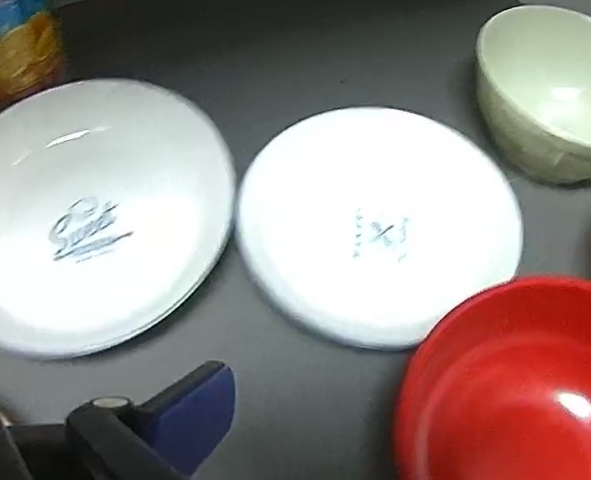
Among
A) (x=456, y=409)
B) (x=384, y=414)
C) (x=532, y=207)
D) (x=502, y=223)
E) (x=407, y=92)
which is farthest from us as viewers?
(x=407, y=92)

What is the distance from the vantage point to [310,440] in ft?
1.065

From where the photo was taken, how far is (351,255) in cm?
38.3

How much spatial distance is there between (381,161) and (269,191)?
8.3 centimetres

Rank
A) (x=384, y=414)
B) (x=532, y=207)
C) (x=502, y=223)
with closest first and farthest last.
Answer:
(x=384, y=414) → (x=502, y=223) → (x=532, y=207)

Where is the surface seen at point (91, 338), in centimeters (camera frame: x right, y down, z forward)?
(-11.3, 5.3, 32.7)

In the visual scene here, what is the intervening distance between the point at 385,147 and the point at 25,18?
0.260m

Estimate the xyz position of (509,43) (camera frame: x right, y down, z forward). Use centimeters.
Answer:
(15.8, -14.9, 43.5)

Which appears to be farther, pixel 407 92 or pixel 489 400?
pixel 407 92

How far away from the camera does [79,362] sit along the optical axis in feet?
1.125

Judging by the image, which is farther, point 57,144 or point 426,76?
point 426,76

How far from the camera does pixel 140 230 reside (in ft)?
1.274

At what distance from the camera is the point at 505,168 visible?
436mm

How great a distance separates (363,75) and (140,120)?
0.182 metres

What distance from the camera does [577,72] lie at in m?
0.446

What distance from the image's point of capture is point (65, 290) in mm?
364

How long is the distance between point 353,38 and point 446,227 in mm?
205

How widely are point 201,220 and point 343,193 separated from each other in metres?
0.095

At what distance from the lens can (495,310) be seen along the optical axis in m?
0.295

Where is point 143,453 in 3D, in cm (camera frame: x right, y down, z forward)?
(-2.3, 3.1, 8.6)

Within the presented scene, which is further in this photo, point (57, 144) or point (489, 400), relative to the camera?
point (57, 144)

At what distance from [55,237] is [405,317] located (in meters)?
0.225

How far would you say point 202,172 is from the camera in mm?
387
